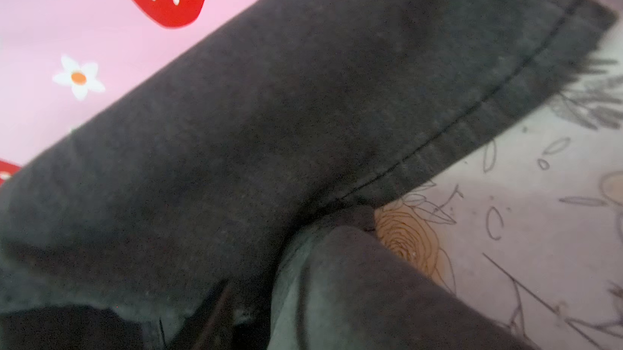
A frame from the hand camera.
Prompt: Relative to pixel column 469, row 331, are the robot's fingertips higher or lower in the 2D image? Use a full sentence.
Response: In the 2D image, the robot's fingertips appear higher than pixel column 469, row 331.

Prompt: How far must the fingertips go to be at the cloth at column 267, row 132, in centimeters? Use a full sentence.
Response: Right now, the cloth at column 267, row 132 is 6.2 cm from the gripper tips.

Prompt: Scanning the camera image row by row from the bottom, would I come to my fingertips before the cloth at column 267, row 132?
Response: Yes.

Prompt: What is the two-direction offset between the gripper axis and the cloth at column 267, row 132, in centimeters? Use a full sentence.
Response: It's 1.6 cm left and 4.4 cm up in the gripper's frame.

